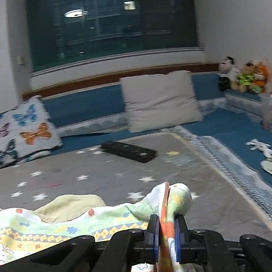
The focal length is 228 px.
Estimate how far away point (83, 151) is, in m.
0.57
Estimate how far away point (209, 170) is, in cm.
41.6
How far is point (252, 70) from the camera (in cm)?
166.2
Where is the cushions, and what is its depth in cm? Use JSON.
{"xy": [161, 100], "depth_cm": 172.9}
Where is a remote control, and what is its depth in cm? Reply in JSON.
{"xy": [128, 151], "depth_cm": 49.8}
